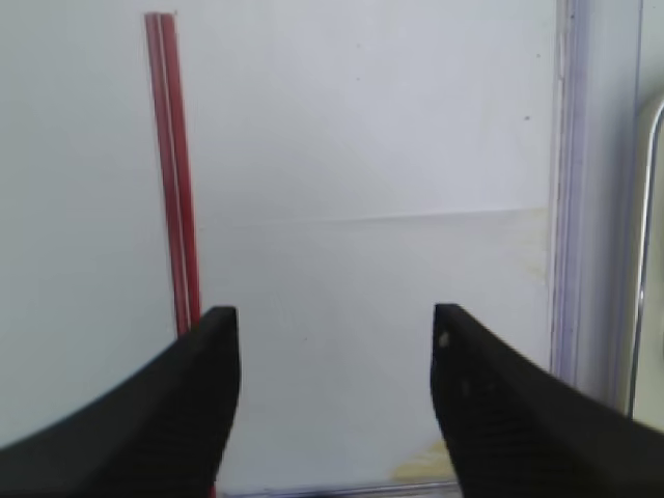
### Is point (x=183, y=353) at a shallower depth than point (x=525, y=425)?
Nope

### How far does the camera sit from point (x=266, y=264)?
About 21.8 cm

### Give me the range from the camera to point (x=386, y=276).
About 22.3 cm

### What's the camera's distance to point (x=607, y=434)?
About 6.6 cm

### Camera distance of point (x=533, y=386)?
About 8.1 cm

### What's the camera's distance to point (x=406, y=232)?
About 21.9 cm

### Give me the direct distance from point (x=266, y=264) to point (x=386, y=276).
About 5.3 cm

